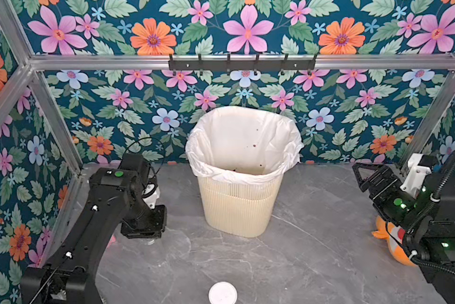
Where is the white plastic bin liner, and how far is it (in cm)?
(236, 144), 98.7 cm
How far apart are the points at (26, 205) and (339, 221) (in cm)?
92.9
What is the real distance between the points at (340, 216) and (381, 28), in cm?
54.1
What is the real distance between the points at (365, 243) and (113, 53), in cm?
90.0
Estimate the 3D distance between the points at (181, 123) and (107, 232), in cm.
64.3
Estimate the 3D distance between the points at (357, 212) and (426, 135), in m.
0.351
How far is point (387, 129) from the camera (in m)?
1.147
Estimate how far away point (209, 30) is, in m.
0.900
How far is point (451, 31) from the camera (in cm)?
89.4
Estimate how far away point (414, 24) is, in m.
0.884
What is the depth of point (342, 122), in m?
1.127
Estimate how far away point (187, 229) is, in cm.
105.6
